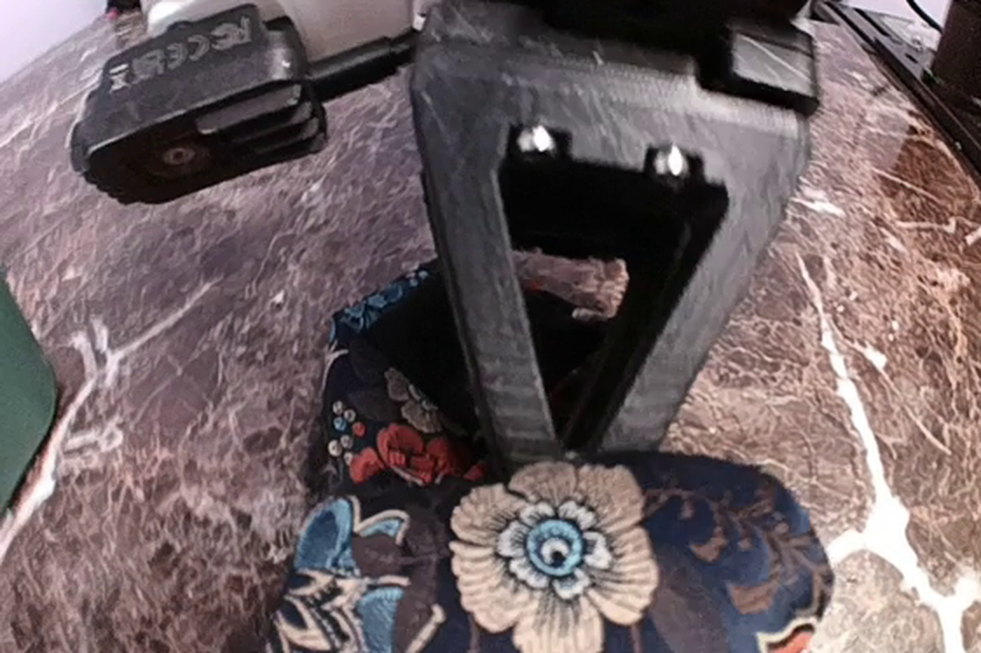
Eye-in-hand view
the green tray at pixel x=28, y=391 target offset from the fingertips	left: 6 inches, up: 0 inches and forward: 1 inch
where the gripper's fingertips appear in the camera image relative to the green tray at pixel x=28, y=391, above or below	below
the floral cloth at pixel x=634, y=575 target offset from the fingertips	right: 0 inches, up: 1 inch and back: 1 inch
